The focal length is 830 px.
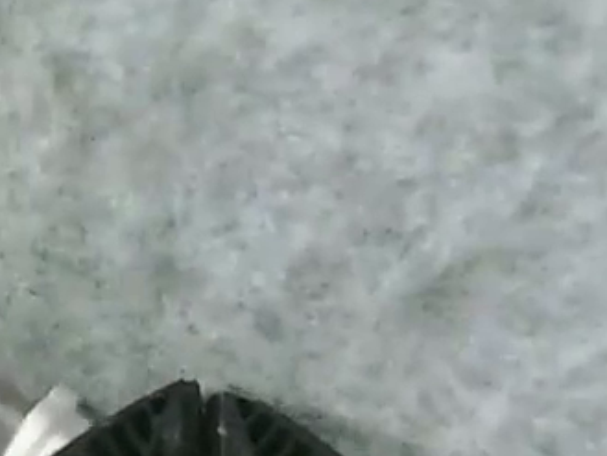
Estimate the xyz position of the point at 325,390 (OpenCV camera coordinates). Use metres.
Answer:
(0.003, 0.024, 0.121)

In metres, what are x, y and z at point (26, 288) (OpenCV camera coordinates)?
(-0.045, 0.010, 0.132)

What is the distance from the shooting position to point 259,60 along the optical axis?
109mm

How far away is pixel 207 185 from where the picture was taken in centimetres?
11.7

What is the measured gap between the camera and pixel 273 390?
4.87 inches

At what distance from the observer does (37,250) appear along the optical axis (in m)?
0.129

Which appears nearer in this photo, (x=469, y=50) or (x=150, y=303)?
(x=469, y=50)

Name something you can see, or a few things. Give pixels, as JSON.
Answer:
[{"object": "white plug", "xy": [35, 442]}]

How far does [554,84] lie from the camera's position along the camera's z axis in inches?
3.88

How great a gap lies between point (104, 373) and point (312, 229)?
0.045 meters

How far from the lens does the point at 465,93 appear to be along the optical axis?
102 millimetres

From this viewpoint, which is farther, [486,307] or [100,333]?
[100,333]

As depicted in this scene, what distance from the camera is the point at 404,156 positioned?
0.107 m

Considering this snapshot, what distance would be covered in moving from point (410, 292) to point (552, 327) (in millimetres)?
18

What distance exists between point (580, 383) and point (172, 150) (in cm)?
6.3

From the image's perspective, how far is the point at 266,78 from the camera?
0.109 m

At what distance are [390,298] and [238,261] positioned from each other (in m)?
0.022
